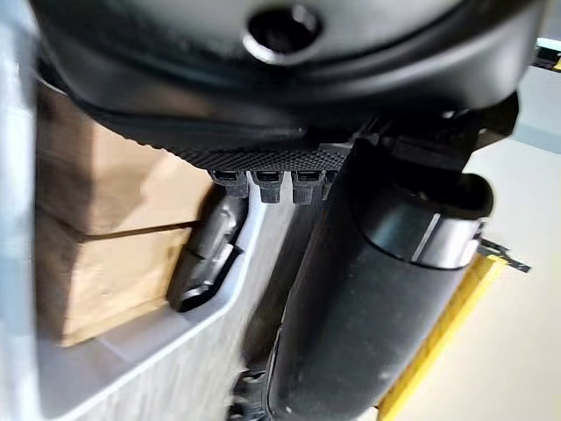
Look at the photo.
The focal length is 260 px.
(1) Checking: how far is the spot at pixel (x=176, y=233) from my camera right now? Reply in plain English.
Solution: From the viewpoint of this photo, the spot at pixel (x=176, y=233) is 46.0 cm away.
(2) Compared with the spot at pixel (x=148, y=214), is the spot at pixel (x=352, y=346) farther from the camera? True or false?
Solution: false
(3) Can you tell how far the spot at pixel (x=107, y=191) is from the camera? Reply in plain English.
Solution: Relative to the camera, the spot at pixel (x=107, y=191) sits at a depth of 32.0 cm.
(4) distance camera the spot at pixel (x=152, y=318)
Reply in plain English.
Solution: The estimated depth of the spot at pixel (x=152, y=318) from the camera is 48.5 cm.
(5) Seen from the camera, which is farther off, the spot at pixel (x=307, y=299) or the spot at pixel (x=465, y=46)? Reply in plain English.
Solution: Between the spot at pixel (x=307, y=299) and the spot at pixel (x=465, y=46), the more distant from the lens is the spot at pixel (x=307, y=299).
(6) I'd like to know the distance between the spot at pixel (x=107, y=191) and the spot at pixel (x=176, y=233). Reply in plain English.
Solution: Measured in 3D, the distance from the spot at pixel (x=107, y=191) to the spot at pixel (x=176, y=233) is 15.2 cm.
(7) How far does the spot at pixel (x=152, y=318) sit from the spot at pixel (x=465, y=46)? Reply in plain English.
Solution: Going straight from the spot at pixel (x=465, y=46) to the spot at pixel (x=152, y=318) covers 56.5 cm.
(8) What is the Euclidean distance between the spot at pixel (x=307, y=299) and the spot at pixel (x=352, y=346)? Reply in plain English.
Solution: A string stretched from the spot at pixel (x=307, y=299) to the spot at pixel (x=352, y=346) would measure 1.7 cm.
